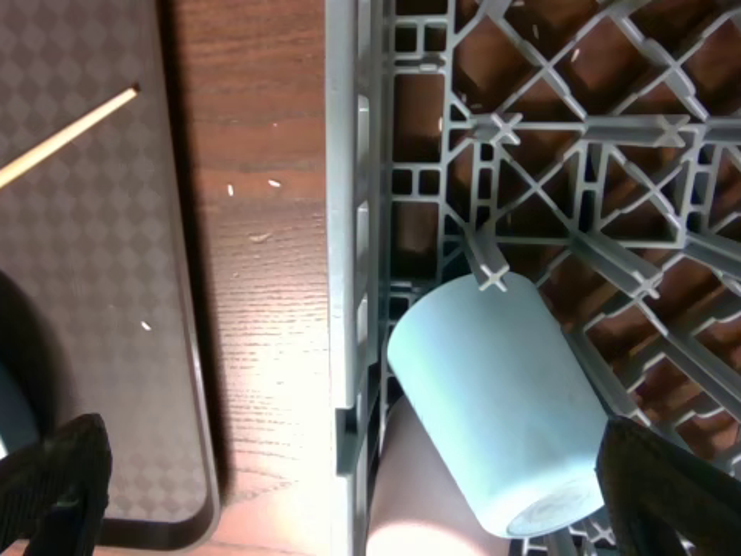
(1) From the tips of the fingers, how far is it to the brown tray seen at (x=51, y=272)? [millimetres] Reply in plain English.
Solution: The gap between the jaw tips and the brown tray seen at (x=51, y=272) is about 287mm.
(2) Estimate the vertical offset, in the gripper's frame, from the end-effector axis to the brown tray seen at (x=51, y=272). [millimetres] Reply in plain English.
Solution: For the arm to point straight at the brown tray seen at (x=51, y=272), its up/down shift in the tool frame is 55mm down.
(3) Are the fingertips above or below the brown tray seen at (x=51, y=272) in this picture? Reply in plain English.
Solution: The fingertips appear below the brown tray seen at (x=51, y=272) in the picture.
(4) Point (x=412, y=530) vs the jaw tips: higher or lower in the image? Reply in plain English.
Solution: In the image, point (x=412, y=530) appears lower than the jaw tips.
